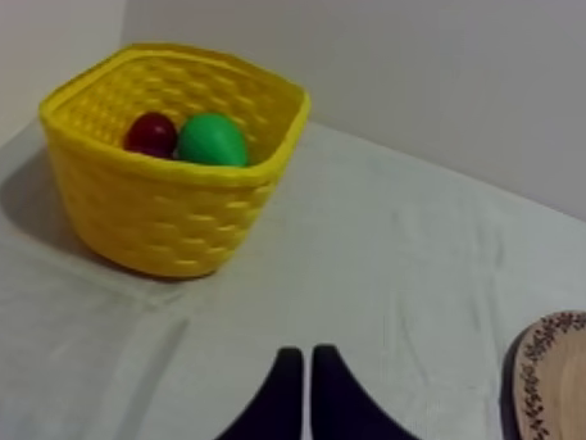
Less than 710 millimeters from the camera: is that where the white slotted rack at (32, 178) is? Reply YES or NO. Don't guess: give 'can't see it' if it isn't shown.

can't see it

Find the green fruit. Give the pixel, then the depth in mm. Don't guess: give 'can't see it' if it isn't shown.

(213, 140), 446 millimeters

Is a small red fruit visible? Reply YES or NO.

YES

